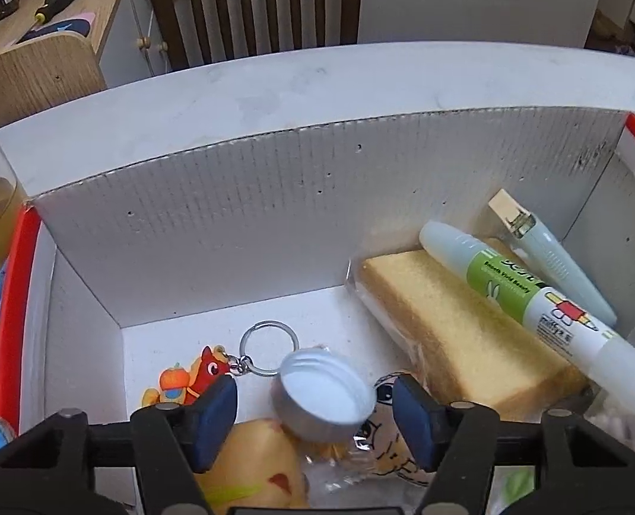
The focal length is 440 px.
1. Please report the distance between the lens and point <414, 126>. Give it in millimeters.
166 mm.
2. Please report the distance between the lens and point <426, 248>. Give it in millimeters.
212 mm.
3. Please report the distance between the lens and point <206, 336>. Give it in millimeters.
227 mm.
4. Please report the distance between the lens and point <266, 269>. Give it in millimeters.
216 mm.
